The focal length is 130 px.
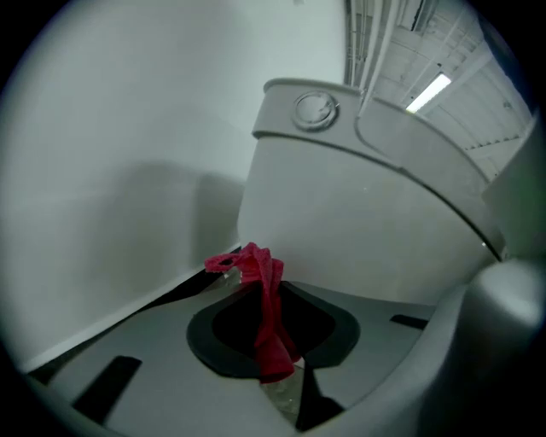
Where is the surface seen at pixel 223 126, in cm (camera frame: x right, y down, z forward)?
(-8.4, -17.2, 20.0)

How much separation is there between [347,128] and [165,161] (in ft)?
0.721

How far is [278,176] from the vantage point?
13.7 cm

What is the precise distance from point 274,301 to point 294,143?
0.147 meters

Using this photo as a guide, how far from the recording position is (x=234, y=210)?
0.335 m

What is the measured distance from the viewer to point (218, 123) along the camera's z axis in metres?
0.188

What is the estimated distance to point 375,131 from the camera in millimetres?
79

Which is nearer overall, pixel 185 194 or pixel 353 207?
pixel 353 207

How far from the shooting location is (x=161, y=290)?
0.659 ft

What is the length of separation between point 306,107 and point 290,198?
94 mm

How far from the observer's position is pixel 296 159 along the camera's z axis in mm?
123

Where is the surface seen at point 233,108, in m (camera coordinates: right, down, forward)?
(-0.068, -0.211, 0.195)

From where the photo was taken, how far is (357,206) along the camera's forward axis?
10.5 centimetres

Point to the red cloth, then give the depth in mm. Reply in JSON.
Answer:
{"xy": [266, 311], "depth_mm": 90}

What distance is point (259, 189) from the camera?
152mm

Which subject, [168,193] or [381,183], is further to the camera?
[168,193]

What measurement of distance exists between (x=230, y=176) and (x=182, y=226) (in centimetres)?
14.7

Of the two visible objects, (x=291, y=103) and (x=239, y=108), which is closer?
(x=291, y=103)
